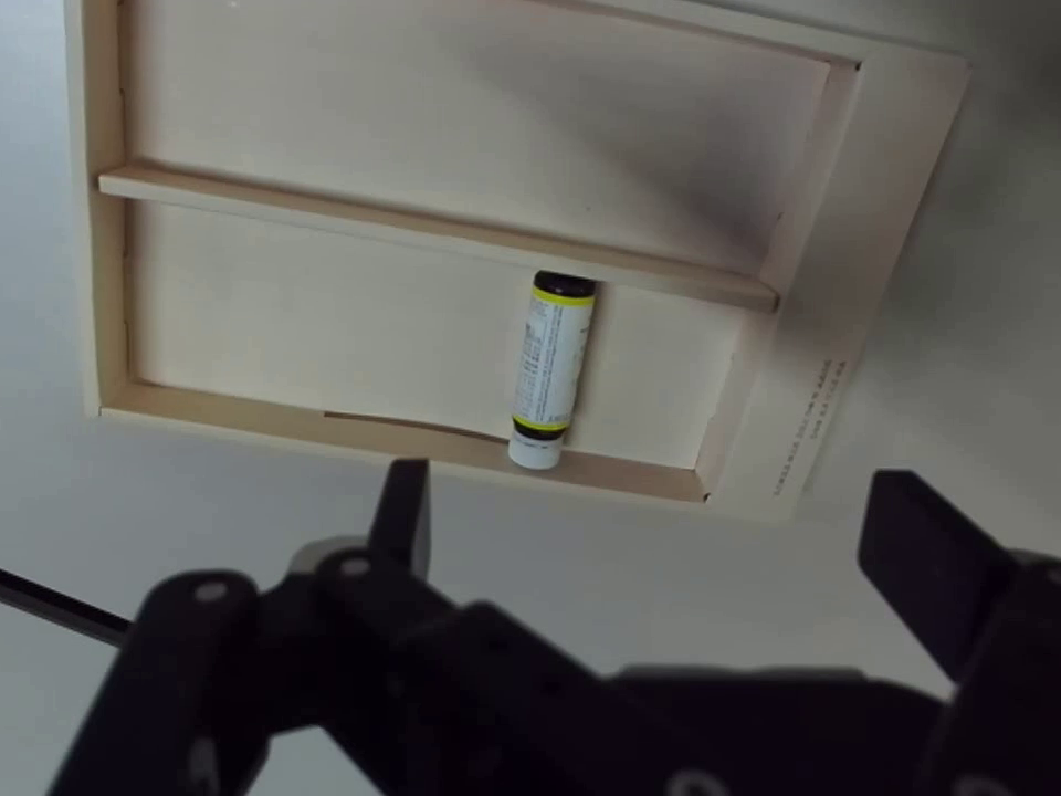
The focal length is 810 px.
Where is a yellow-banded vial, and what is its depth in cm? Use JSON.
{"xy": [552, 357], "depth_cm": 30.5}
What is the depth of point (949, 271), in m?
0.312
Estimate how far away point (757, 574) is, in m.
0.375
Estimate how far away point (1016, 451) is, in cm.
34.7
